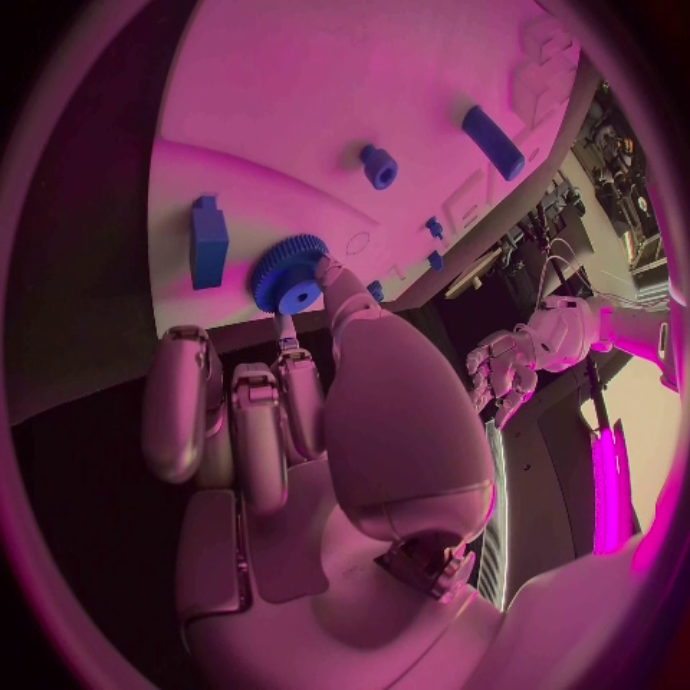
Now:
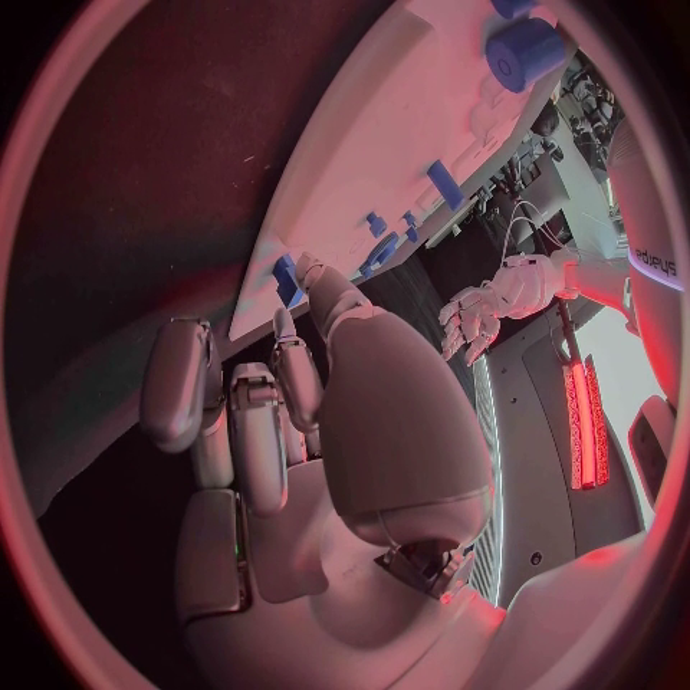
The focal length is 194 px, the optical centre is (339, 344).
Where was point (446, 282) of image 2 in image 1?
[465, 338]
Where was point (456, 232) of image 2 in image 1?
[477, 285]
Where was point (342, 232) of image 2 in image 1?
[323, 162]
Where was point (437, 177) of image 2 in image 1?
[479, 127]
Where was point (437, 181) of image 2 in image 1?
[479, 133]
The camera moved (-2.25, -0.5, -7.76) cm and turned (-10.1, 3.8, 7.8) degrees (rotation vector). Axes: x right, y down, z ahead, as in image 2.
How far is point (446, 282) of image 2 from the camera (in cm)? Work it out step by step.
Same point in image 1: (465, 338)
Lens distortion: too large to triangulate
Depth by eye ≈ 213.7 cm
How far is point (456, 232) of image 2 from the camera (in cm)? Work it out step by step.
Same point in image 1: (477, 285)
Lens distortion: too large to triangulate
Depth by eye ≈ 172.3 cm
